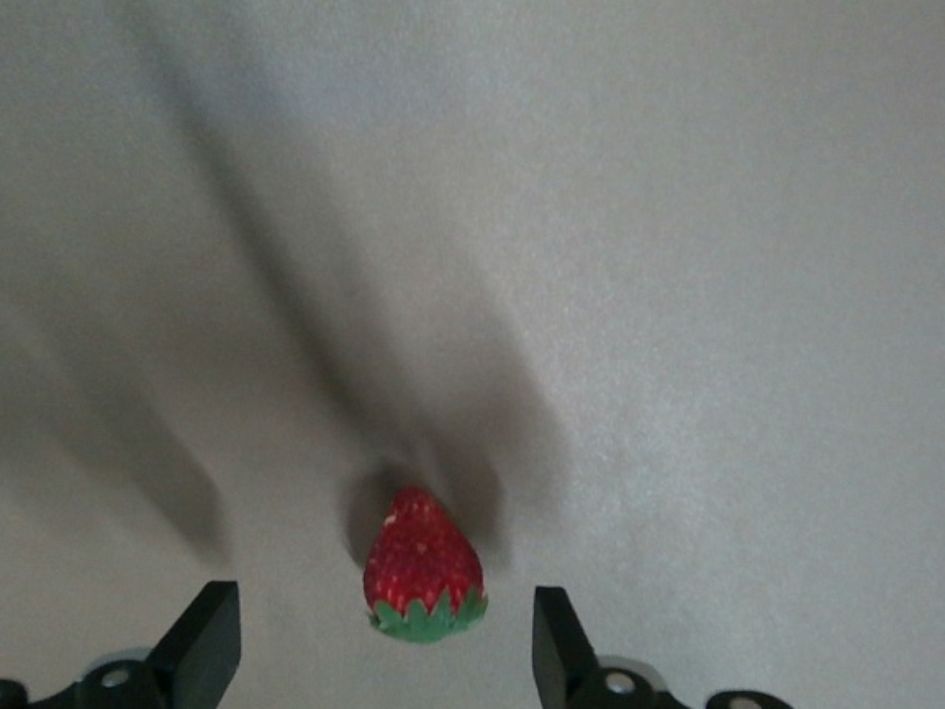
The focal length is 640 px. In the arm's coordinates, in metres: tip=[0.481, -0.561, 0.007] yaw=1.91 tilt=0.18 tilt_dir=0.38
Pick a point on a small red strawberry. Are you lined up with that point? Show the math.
Small red strawberry: pixel (423, 565)
Going straight down, the gripper lands at: (388, 605)
Offset right in the picture ≈ 0.010 m
Offset up in the picture ≈ 0.026 m
Picture right, in the arm's axes = (cos(yaw), sin(yaw)) = (cos(1.91), sin(1.91)) = (-0.333, 0.943)
Picture up, in the arm's axes = (-sin(yaw), cos(yaw)) = (-0.943, -0.333)
Move = offset right × picture right + offset up × picture up = 0.010 × (-0.333, 0.943) + 0.026 × (-0.943, -0.333) = (-0.028, 0.001) m
Target = tip + move = (0.481, -0.561) + (-0.028, 0.001) = (0.453, -0.560) m
Distance to move = √((-0.028)² + 0.001²) = 0.028 m
Lined up (within 0.02 m)? 0.028 ≥ 0.02, so no
